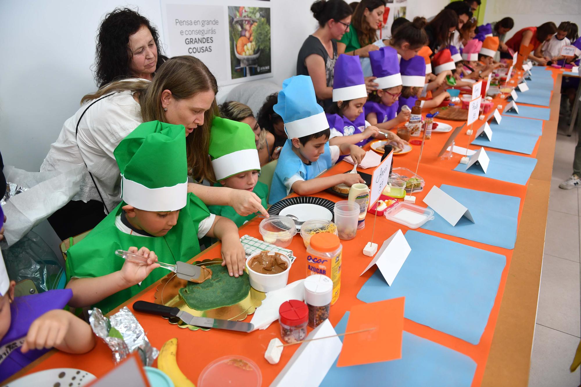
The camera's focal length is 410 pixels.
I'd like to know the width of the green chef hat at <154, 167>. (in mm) Approximately 182 millimetres
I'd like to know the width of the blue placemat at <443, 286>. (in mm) Approximately 335 millimetres
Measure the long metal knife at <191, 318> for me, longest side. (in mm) Approximately 290 millimetres
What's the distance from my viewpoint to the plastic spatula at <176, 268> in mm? Approximately 1080 millimetres
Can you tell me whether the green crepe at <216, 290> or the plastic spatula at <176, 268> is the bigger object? The plastic spatula
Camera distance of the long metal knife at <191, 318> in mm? Approximately 979 millimetres
